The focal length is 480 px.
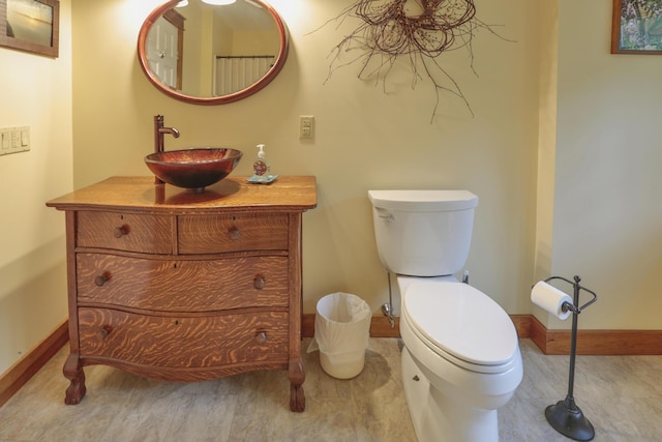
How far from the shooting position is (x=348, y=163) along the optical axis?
226cm

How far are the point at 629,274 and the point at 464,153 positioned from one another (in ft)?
3.04

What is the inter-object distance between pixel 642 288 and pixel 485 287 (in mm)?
688

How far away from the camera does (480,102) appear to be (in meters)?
2.22

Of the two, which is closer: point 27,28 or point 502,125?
point 27,28

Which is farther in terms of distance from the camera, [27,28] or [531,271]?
[531,271]

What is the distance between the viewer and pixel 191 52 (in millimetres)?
2180

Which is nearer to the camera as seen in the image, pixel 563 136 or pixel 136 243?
pixel 136 243

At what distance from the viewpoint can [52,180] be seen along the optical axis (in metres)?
2.12

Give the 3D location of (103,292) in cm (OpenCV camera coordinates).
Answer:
(-84, 26, 178)

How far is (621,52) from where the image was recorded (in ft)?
6.68

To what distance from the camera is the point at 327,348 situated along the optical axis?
2.04m

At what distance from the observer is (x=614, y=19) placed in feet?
6.61

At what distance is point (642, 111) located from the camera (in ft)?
6.83

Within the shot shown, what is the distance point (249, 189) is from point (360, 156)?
587mm

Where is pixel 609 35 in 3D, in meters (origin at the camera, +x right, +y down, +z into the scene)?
(1.18, -0.78, 2.04)

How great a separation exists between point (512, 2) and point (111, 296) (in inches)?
82.2

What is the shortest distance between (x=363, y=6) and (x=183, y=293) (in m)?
1.45

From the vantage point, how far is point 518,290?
2.38m

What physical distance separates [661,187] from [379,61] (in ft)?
4.51

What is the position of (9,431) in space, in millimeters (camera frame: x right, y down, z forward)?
(-1129, 738, 1691)
